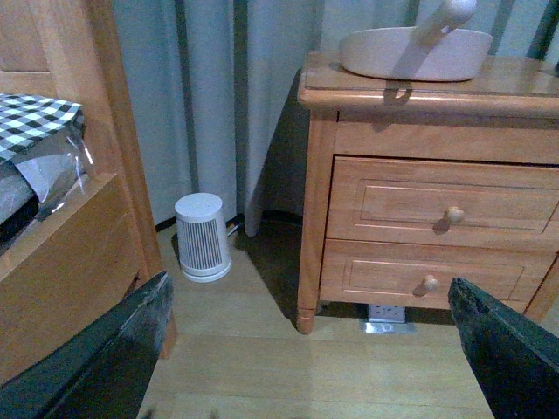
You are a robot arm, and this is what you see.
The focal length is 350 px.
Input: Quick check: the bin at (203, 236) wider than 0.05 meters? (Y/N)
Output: Y.
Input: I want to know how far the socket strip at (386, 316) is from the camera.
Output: 0.736 meters.
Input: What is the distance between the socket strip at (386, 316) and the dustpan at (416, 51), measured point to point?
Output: 0.519 meters.
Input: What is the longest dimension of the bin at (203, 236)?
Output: 0.220 meters.
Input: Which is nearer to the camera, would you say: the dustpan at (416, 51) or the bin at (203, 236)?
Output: The dustpan.
